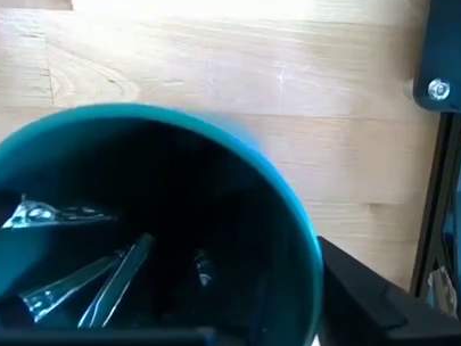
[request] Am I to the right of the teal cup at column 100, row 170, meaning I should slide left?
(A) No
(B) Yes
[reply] (B)
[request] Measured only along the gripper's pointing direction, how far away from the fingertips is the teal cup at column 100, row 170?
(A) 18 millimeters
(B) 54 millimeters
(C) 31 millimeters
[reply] (A)
